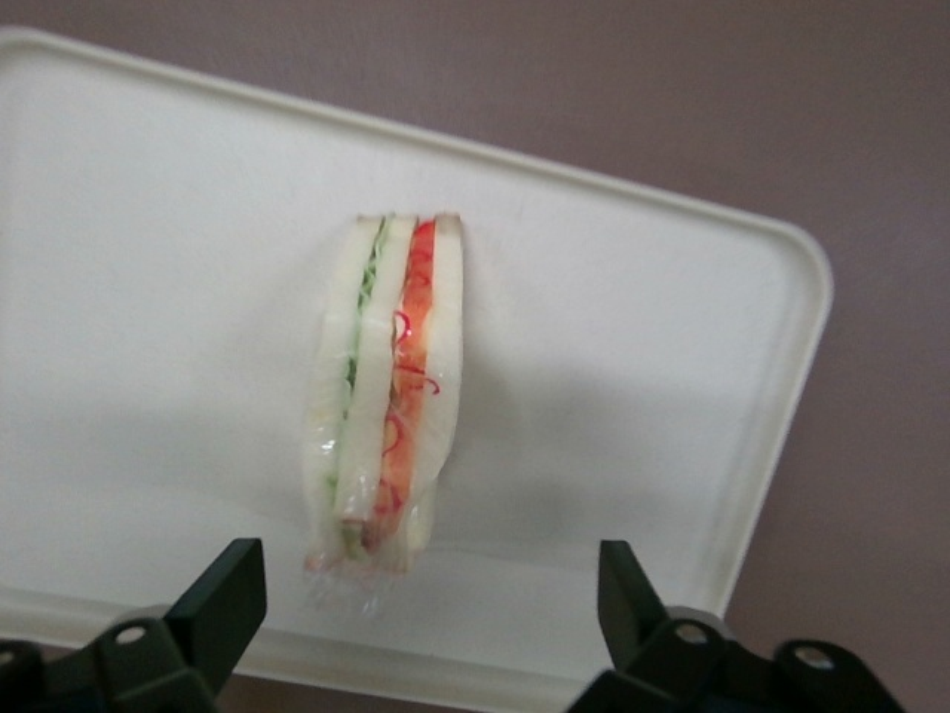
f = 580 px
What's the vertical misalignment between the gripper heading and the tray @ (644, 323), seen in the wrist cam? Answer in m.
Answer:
0.053m up
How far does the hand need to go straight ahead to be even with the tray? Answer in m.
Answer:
0.115m
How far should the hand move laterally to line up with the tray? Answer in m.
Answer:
0.090m right
